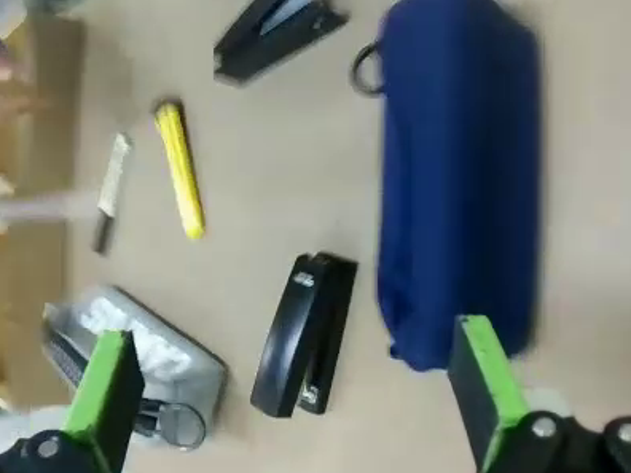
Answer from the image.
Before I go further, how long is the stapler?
About 118 mm, I think.
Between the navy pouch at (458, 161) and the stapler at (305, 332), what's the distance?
167 mm or so.
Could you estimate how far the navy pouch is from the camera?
265 mm, roughly.
